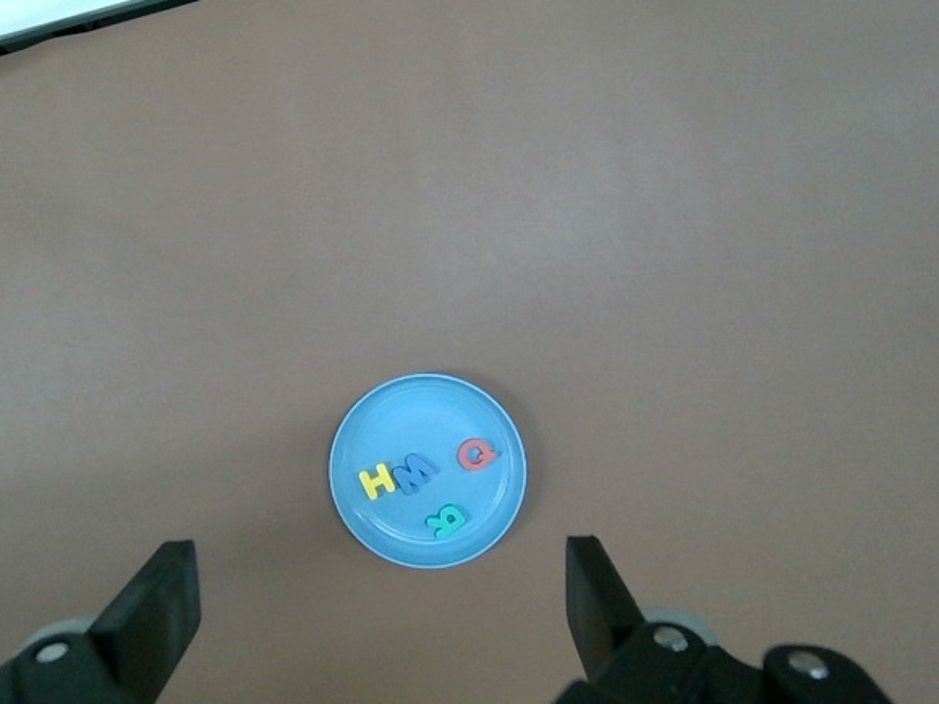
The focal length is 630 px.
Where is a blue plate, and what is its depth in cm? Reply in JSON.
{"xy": [426, 452], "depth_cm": 64.6}
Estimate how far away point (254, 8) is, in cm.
65.0
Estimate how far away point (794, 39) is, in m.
0.624
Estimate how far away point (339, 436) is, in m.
0.631
